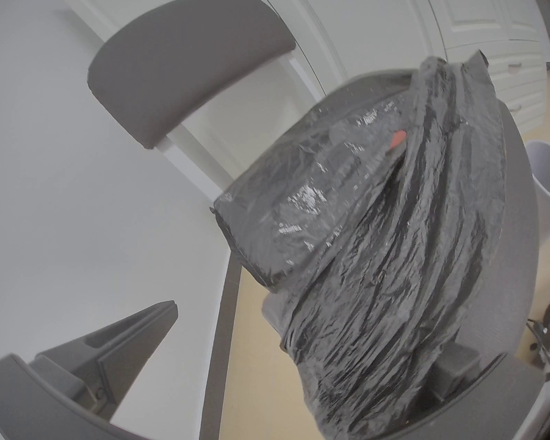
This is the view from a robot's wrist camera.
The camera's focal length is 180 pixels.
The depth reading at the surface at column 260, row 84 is 40 cm.
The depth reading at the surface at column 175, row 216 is 61 cm.
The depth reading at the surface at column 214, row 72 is 22 cm.
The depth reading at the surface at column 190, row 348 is 47 cm.
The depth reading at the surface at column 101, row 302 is 30 cm.
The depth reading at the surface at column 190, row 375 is 43 cm.
